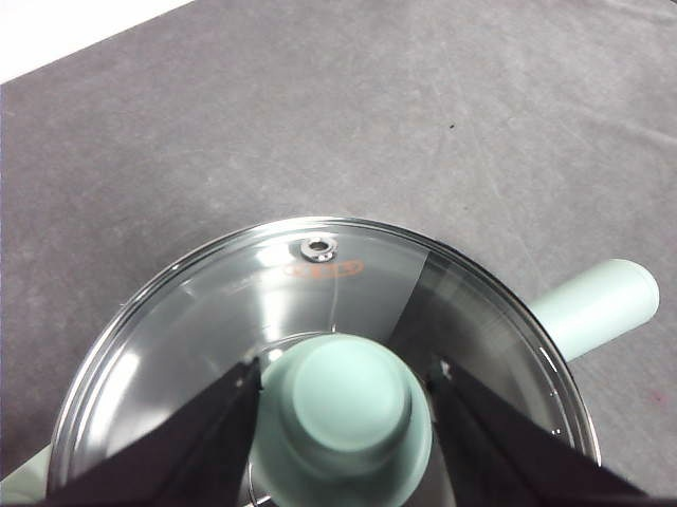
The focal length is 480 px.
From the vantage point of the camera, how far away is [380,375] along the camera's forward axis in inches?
4.38

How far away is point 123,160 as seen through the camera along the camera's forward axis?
0.372m

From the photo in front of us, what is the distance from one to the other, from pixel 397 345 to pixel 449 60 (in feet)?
1.250

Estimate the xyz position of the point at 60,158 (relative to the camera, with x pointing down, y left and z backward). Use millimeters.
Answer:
(-72, 217, -367)

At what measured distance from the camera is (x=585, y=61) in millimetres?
494

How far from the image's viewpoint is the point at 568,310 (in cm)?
20.5

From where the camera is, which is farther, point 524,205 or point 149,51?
point 149,51

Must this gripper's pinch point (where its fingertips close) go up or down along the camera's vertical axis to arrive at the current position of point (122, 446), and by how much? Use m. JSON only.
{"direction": "down", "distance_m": 0.030}

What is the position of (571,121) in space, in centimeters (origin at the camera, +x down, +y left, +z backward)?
(-12.1, -20.7, -44.3)

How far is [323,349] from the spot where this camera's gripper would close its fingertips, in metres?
0.015

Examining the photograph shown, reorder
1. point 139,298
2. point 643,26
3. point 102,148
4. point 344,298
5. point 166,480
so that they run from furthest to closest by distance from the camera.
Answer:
point 643,26 → point 102,148 → point 344,298 → point 139,298 → point 166,480

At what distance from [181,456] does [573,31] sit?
0.588 m

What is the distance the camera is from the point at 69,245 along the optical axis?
330 millimetres

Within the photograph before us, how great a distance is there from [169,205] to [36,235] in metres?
0.089

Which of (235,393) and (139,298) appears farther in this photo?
(139,298)

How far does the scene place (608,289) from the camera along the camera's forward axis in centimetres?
20.9

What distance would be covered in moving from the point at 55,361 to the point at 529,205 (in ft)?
1.154

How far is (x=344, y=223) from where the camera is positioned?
0.188 m

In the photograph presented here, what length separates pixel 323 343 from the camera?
114 mm

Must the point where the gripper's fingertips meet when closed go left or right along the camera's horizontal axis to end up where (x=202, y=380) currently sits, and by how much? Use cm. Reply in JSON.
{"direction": "left", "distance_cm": 5.1}

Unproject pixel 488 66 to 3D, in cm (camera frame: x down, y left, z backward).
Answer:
(-18.6, -14.0, -47.6)

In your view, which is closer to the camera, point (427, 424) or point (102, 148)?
point (427, 424)

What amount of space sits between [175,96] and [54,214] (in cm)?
14.2

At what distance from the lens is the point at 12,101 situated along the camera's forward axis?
394 millimetres

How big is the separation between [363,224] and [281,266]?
0.036 metres

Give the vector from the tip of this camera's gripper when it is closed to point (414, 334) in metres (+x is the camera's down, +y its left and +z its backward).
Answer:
(0.000, -0.024, -0.054)

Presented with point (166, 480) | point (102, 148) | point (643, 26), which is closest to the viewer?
point (166, 480)
